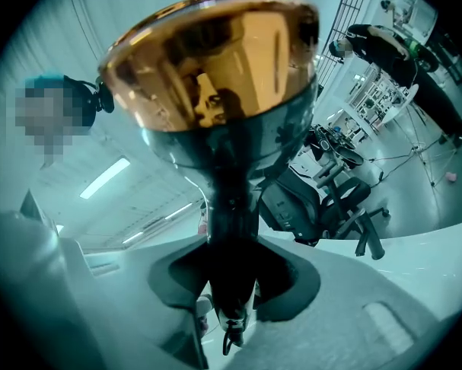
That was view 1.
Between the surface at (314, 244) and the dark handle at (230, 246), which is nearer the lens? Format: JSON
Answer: {"estimate": "dark handle at (230, 246)"}
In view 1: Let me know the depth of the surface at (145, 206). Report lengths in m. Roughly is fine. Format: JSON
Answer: {"estimate_m": 3.1}
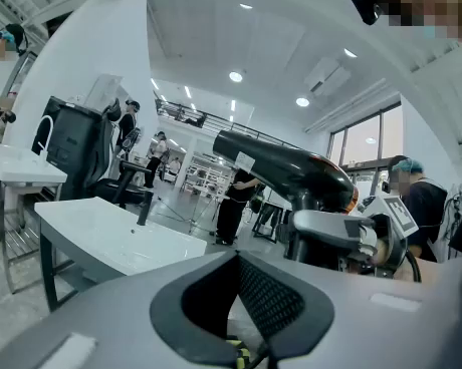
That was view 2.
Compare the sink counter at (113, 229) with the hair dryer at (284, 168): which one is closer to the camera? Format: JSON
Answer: {"estimate": "hair dryer"}
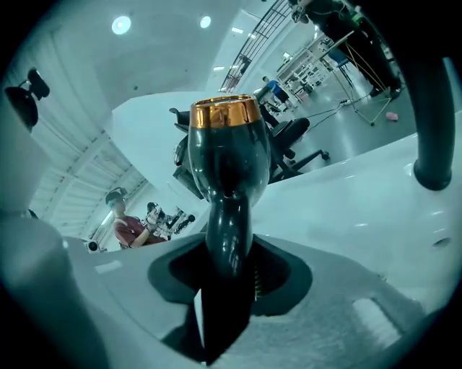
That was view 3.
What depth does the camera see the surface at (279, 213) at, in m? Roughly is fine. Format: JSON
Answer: {"estimate_m": 0.2}
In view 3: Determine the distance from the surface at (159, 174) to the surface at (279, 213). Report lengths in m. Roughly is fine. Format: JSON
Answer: {"estimate_m": 1.5}
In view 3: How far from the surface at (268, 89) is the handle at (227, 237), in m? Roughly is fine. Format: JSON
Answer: {"estimate_m": 0.6}
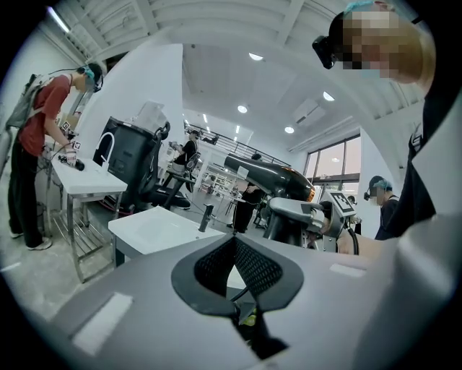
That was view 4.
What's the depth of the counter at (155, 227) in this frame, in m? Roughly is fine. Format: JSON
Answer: {"estimate_m": 0.5}
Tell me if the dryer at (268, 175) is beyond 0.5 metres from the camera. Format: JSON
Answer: {"estimate": false}
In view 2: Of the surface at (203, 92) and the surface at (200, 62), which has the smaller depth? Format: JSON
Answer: {"estimate": "surface at (200, 62)"}
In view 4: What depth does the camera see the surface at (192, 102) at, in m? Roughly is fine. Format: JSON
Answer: {"estimate_m": 5.5}
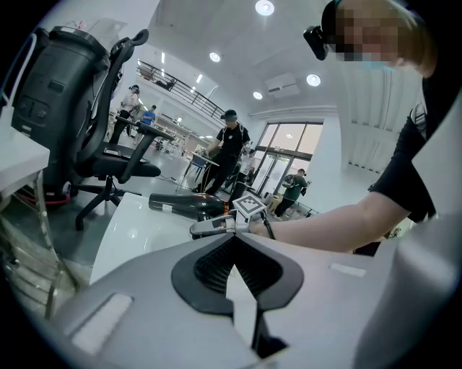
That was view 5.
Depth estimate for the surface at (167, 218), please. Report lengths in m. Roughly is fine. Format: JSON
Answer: {"estimate_m": 0.3}
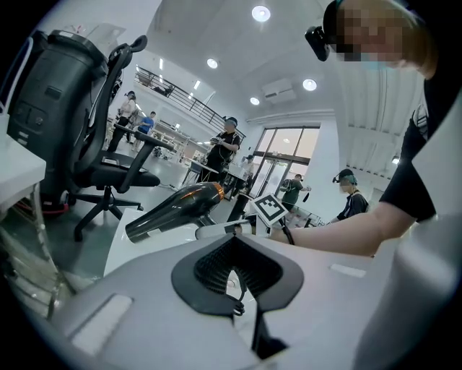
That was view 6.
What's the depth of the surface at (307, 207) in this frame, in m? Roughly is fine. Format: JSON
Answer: {"estimate_m": 3.1}
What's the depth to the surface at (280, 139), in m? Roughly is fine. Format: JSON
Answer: {"estimate_m": 5.1}
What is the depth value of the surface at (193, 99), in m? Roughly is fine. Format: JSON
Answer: {"estimate_m": 4.5}
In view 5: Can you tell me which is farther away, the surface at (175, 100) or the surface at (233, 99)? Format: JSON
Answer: {"estimate": "surface at (233, 99)"}
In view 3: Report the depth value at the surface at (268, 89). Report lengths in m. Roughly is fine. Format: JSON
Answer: {"estimate_m": 0.4}
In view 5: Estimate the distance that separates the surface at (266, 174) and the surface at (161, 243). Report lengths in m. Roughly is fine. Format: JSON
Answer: {"estimate_m": 5.2}
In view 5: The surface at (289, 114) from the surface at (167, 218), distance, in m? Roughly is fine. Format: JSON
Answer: {"estimate_m": 6.0}
